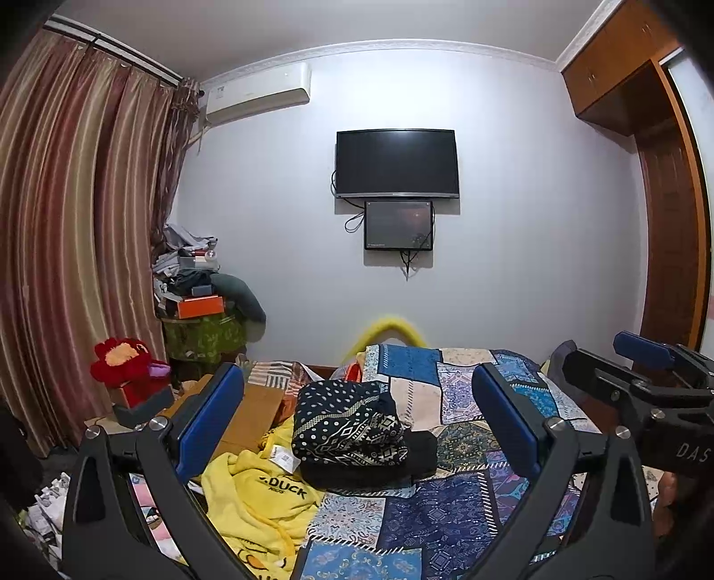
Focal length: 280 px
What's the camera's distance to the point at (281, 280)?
~1712 millimetres
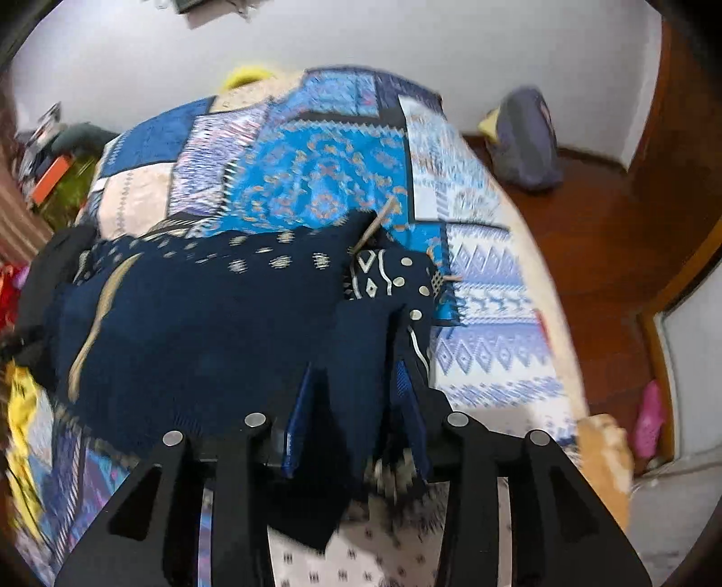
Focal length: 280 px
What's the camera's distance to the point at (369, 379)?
~124 millimetres
